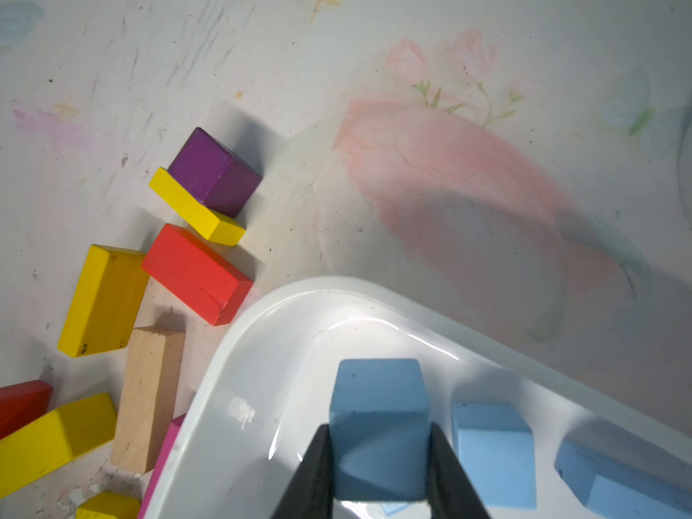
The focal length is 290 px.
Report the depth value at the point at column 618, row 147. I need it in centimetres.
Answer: About 13.9 centimetres.
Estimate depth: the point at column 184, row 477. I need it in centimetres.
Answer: Approximately 11.3 centimetres.
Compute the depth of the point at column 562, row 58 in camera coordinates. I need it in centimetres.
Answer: Maybe 15.0 centimetres.
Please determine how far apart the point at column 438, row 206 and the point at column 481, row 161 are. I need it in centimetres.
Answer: Straight line: 3.3 centimetres.
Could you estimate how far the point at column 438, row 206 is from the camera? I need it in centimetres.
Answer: About 16.0 centimetres from the camera.
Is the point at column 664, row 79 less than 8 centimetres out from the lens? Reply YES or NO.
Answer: NO
